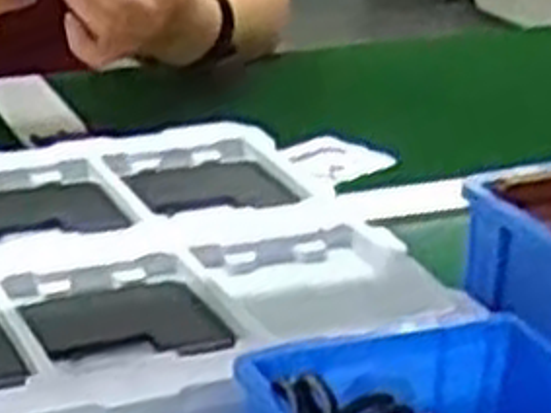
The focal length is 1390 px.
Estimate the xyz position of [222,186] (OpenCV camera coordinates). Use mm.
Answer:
(-30, -11, 789)

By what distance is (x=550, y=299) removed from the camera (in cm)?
64.2

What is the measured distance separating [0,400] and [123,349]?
0.240 ft

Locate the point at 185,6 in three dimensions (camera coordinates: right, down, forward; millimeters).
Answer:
(-59, -130, 923)

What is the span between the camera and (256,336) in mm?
625

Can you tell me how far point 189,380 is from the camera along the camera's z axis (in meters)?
0.58

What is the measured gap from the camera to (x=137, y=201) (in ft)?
2.43

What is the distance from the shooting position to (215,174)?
31.53 inches

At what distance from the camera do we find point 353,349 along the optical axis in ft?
1.89

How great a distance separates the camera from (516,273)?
2.172 ft

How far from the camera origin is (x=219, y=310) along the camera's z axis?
2.111ft

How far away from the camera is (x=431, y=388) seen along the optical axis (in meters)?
0.59

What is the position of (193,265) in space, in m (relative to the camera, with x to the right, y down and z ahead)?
(-0.040, 0.029, 0.682)

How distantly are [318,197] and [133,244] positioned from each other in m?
0.12
